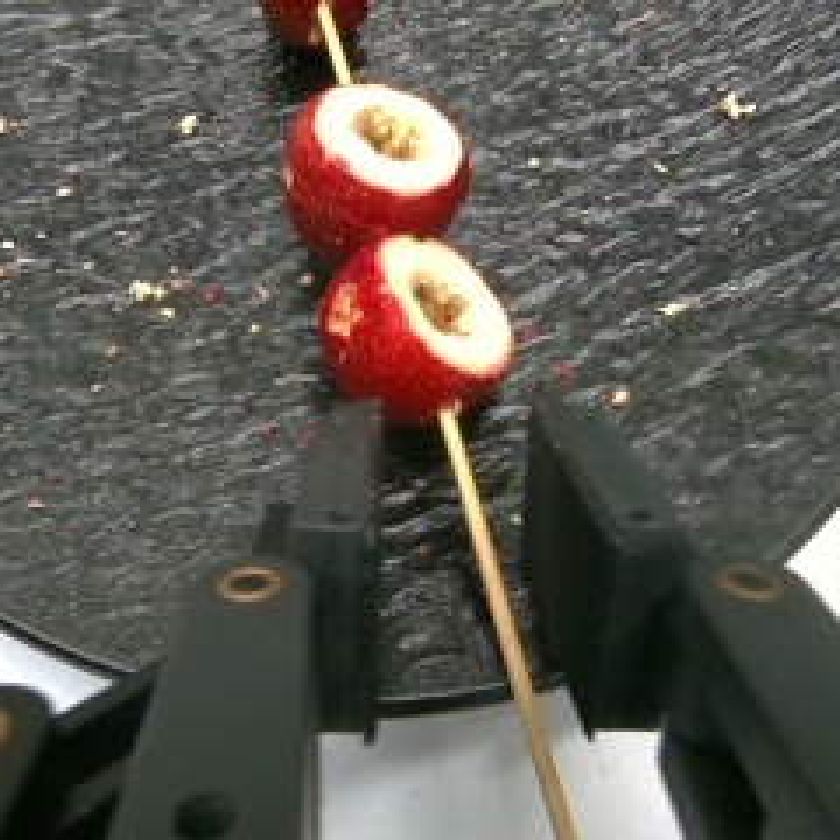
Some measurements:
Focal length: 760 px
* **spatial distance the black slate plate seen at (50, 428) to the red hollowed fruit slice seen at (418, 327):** 64 millimeters.
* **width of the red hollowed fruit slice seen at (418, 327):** 24 millimeters.
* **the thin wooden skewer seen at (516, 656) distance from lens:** 96 millimeters.
